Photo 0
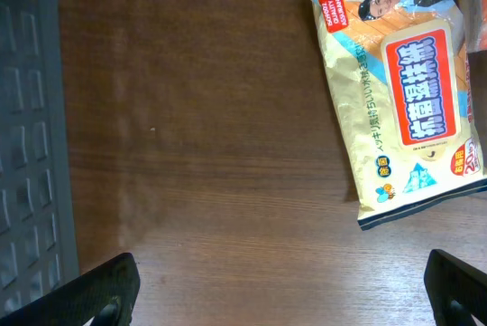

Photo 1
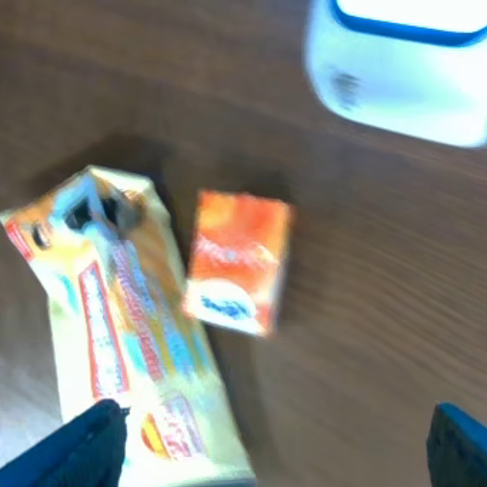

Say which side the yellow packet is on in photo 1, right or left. Left
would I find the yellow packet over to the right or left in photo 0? Right
